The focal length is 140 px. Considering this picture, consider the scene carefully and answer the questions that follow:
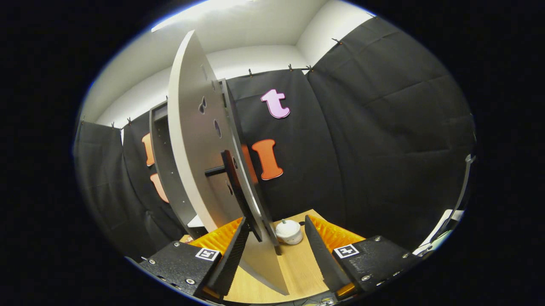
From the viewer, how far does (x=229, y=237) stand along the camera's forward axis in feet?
0.321

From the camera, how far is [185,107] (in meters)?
0.124

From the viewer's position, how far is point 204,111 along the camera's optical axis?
0.662ft

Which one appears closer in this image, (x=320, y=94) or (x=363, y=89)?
(x=363, y=89)

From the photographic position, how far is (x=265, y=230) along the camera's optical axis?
0.446m

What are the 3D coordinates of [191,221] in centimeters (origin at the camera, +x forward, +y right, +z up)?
(46.1, -36.8, -33.2)

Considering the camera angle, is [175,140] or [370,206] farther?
[370,206]

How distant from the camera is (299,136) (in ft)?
3.200

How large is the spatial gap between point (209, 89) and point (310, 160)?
0.865 m

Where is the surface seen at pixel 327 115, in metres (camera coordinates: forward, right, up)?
(1.045, 0.456, 0.392)

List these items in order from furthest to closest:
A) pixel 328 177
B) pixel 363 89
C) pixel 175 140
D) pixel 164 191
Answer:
pixel 328 177 → pixel 363 89 → pixel 164 191 → pixel 175 140

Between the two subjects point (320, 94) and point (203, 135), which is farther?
point (320, 94)

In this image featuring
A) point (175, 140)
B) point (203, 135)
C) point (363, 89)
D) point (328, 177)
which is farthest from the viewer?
point (328, 177)

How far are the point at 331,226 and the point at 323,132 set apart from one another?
1.011 metres

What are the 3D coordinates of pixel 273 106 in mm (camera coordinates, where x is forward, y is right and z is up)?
(948, 4, 422)

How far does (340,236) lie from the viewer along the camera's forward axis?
8.3cm

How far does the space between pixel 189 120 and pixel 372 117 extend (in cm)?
98.7

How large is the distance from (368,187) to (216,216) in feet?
3.500

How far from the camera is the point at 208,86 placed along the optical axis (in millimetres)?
256

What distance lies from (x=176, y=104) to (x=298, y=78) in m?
1.204

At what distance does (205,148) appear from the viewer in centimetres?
17.0

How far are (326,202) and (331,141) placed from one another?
563mm

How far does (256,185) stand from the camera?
0.529 meters
